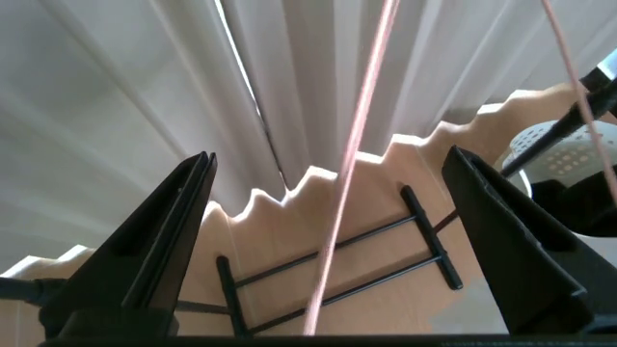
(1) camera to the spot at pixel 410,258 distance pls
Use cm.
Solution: The depth is 113.3 cm.
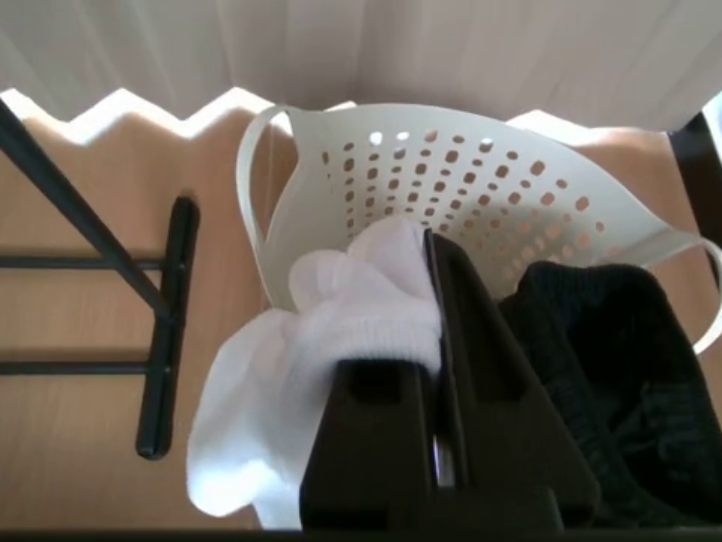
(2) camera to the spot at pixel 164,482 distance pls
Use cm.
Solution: The depth is 68.3 cm.
